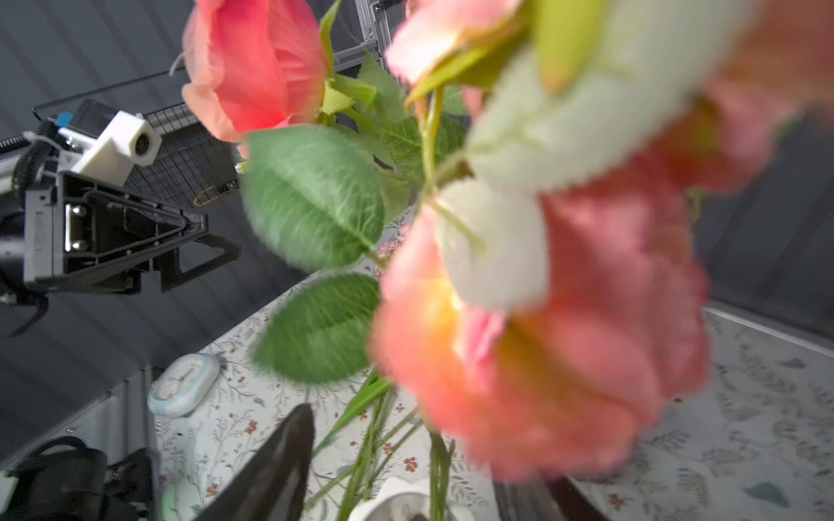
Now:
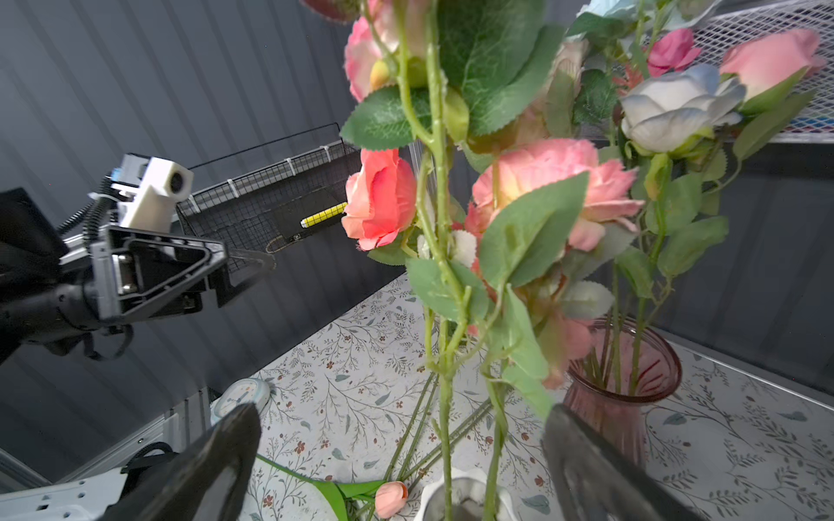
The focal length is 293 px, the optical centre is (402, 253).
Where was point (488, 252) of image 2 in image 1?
moved
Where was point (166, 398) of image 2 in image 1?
[100, 380]
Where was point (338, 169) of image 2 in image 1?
hidden
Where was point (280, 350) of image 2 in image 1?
[235, 320]
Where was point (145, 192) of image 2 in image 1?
moved
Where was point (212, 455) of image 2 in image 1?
on the gripper
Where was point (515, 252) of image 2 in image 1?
moved
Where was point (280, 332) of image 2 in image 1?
[234, 301]
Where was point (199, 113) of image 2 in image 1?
[82, 21]
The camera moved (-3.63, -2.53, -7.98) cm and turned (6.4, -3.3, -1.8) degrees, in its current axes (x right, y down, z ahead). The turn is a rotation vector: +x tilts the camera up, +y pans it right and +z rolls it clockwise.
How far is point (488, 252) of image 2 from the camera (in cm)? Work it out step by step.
Match in image 1: it moved, so can't triangulate
Depth by eye ~ 12.6 cm
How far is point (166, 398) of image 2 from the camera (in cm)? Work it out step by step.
Match in image 1: (100, 380)
Lens distortion: small, but non-square pixels can throw off triangulation
Depth by eye ~ 64.4 cm
